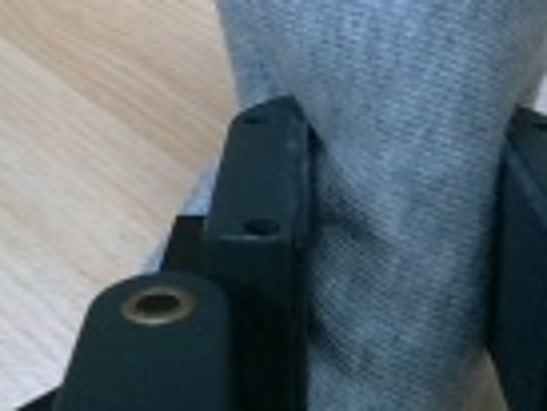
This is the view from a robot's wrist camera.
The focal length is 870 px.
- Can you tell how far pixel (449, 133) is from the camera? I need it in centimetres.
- 8.5 cm.
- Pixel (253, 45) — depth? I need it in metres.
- 0.094 m.
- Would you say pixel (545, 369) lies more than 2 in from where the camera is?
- Yes.
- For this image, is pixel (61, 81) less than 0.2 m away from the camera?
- Yes.
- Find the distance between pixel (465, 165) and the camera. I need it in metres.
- 0.086 m.
